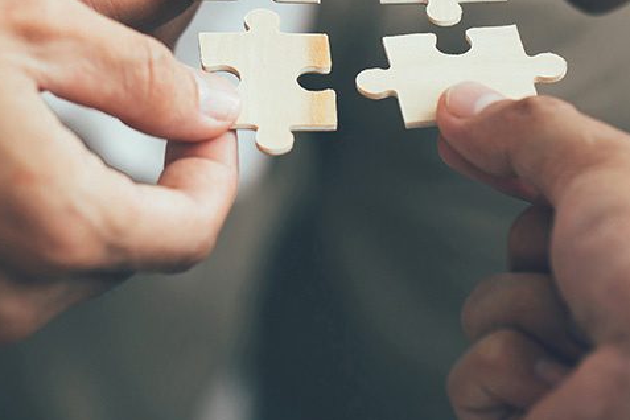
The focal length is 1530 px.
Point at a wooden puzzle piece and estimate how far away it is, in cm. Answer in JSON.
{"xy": [456, 69], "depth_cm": 36.1}
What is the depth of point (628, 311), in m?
0.310
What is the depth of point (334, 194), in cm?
52.6
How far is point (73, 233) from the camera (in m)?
0.314
